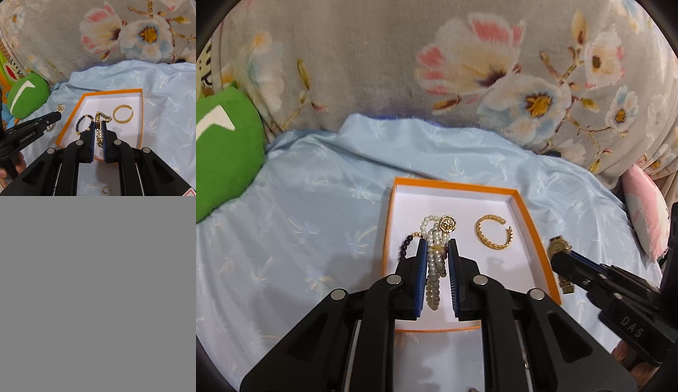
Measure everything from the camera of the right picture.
The gold charm seen at 448,224 is how far from the camera in inches? Roughly is fine.
Answer:
The gold charm seen at 448,224 appears at a camera distance of 5 inches.
Judge whether the gold watch seen at 557,246 lies more than 2.3 inches away from the camera. Write 1 for yes and 0 for no.
Answer:
1
What depth does the camera see the spot at 338,254 at in inches? Roughly is fine.
Answer:
The spot at 338,254 is at a depth of 8 inches.
Range to the floral grey blanket seen at 407,60 in inches? Roughly is fine.
Answer:
In this image, the depth of the floral grey blanket seen at 407,60 is roughly 10 inches.
does the orange-rimmed white box seen at 455,187 sit closer to the lens than the spot at 379,290 does
Write 1 for yes and 0 for no.
Answer:
0
